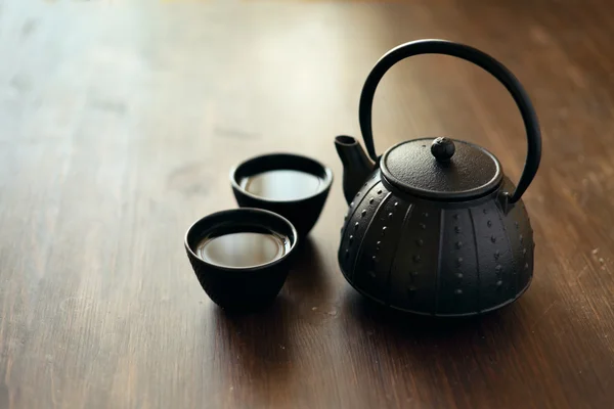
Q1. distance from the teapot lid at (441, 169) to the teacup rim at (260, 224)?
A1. Best guess: 0.142m.

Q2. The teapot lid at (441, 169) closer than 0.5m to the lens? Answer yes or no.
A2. No.

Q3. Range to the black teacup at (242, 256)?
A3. Depth: 0.816m.

